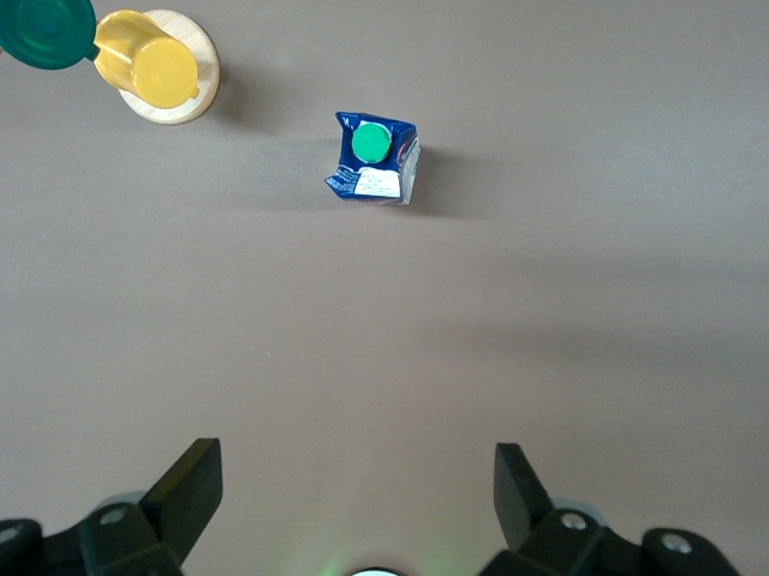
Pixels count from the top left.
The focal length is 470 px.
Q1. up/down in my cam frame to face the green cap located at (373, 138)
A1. up

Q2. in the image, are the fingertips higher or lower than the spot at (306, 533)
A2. higher

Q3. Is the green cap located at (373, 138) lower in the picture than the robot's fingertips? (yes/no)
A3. no

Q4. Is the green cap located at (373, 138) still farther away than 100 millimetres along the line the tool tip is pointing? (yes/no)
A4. yes

